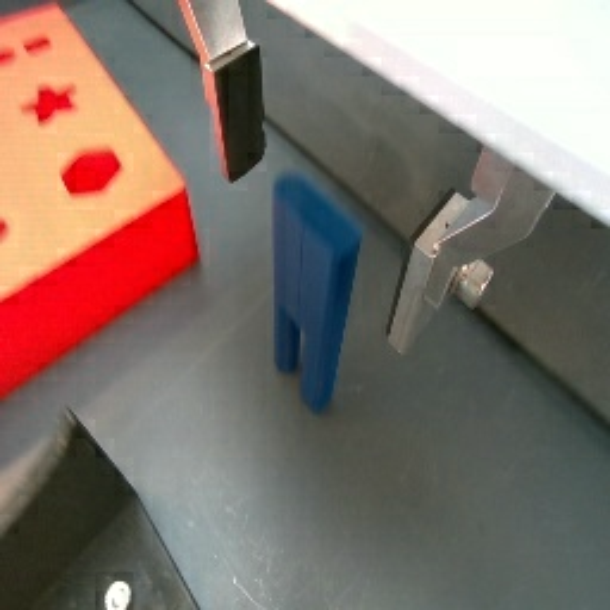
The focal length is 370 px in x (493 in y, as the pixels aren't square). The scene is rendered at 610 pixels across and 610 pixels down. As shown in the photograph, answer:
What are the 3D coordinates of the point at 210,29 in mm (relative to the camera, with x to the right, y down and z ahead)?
(-30, -70, 126)

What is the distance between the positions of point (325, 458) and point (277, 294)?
74 mm

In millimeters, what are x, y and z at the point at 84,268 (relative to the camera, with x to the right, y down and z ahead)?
(-118, -15, 204)

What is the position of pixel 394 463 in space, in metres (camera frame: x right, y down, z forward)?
(0.052, 0.065, 0.201)

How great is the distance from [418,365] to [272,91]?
21.7 cm

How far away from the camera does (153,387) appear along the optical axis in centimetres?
21.7

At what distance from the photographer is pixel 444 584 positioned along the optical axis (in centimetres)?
17.6

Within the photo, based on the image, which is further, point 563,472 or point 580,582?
point 563,472

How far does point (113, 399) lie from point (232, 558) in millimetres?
97

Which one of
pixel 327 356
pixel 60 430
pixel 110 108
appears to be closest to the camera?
pixel 60 430

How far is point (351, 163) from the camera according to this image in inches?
11.31

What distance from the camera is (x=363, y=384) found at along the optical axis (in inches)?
8.75

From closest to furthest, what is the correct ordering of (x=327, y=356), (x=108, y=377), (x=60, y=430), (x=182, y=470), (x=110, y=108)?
(x=60, y=430) → (x=327, y=356) → (x=182, y=470) → (x=108, y=377) → (x=110, y=108)

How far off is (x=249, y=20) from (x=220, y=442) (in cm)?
28.8

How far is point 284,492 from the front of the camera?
0.632ft

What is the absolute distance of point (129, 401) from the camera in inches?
8.36

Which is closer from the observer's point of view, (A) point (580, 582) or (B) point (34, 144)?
(A) point (580, 582)

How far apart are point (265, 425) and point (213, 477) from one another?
0.04 metres

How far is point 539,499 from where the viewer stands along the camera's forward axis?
0.20m

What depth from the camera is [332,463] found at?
20.0 cm

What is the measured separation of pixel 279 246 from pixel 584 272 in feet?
0.59

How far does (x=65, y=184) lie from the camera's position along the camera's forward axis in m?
0.22
